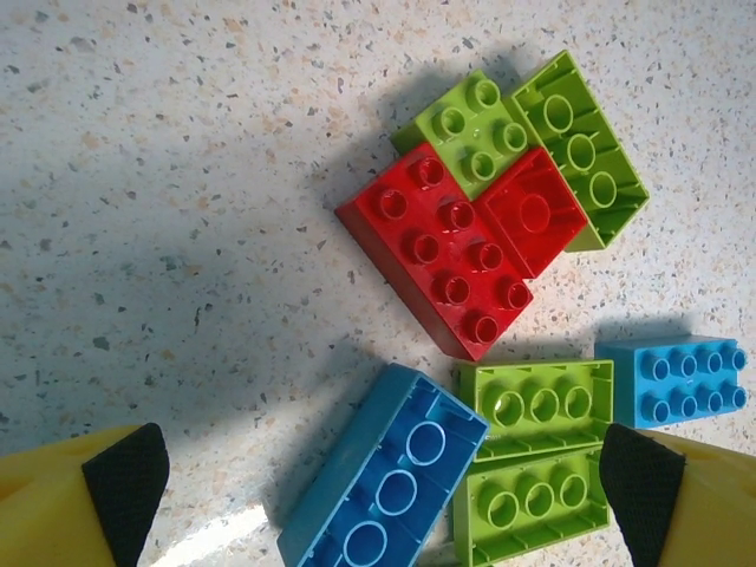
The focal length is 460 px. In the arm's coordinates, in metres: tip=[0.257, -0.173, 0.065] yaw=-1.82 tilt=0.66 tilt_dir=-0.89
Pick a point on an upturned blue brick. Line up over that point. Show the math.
Upturned blue brick: pixel (390, 473)
Going straight down, the gripper lands at: (311, 398)
Error right in the image ≈ 0.017 m
Error up in the image ≈ -0.018 m
Image right, in the arm's axes = (cos(yaw), sin(yaw)) = (cos(-1.82), sin(-1.82)) = (-0.247, -0.969)
Image up, in the arm's axes = (-sin(yaw), cos(yaw)) = (0.969, -0.247)
Move = error right × image right + error up × image up = 0.017 × (-0.247, -0.969) + (-0.018) × (0.969, -0.247) = (-0.022, -0.012) m
New position = tip + move = (0.257, -0.173) + (-0.022, -0.012) = (0.235, -0.185) m
Distance to move = √((-0.022)² + (-0.012)²) = 0.025 m
Lined up before moving (within 0.02 m)? 0.025 ≥ 0.02, so no
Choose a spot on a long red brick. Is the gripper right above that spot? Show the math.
Long red brick: pixel (443, 254)
Going straight down, the gripper lands at: (311, 398)
Error right in the image ≈ 0.035 m
Error up in the image ≈ 0.045 m
Image right, in the arm's axes = (cos(yaw), sin(yaw)) = (cos(-1.82), sin(-1.82)) = (-0.247, -0.969)
Image up, in the arm's axes = (-sin(yaw), cos(yaw)) = (0.969, -0.247)
Move = error right × image right + error up × image up = 0.035 × (-0.247, -0.969) + 0.045 × (0.969, -0.247) = (0.035, -0.045) m
New position = tip + move = (0.257, -0.173) + (0.035, -0.045) = (0.292, -0.218) m
Distance to move = √(0.035² + (-0.045)²) = 0.057 m
Lined up (within 0.02 m)? 0.057 ≥ 0.02, so no
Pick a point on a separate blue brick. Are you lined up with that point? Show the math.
Separate blue brick: pixel (673, 378)
Going straight down, the gripper lands at: (311, 398)
Error right in the image ≈ 0.141 m
Error up in the image ≈ 0.000 m
Image right, in the arm's axes = (cos(yaw), sin(yaw)) = (cos(-1.82), sin(-1.82)) = (-0.247, -0.969)
Image up, in the arm's axes = (-sin(yaw), cos(yaw)) = (0.969, -0.247)
Move = error right × image right + error up × image up = 0.141 × (-0.247, -0.969) + 0.000 × (0.969, -0.247) = (-0.035, -0.137) m
New position = tip + move = (0.257, -0.173) + (-0.035, -0.137) = (0.222, -0.310) m
Distance to move = √((-0.035)² + (-0.137)²) = 0.141 m
Lined up (within 0.02 m)? 0.141 ≥ 0.02, so no
